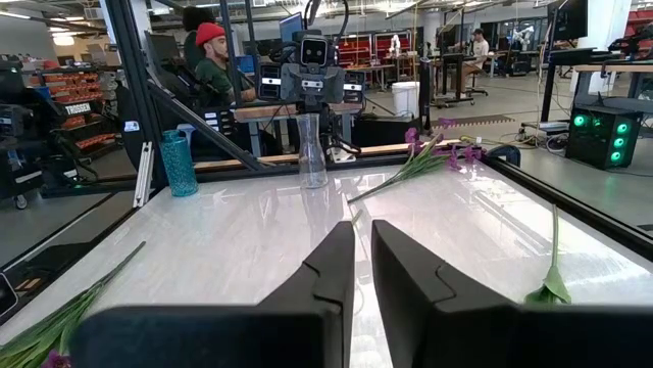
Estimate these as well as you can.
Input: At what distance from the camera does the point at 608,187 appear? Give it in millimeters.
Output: 2513
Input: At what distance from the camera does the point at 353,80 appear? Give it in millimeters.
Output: 611
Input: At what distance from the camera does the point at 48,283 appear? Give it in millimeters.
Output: 432
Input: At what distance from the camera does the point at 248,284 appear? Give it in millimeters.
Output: 385
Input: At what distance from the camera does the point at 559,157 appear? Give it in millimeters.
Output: 3211
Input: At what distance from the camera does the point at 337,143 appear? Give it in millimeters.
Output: 790
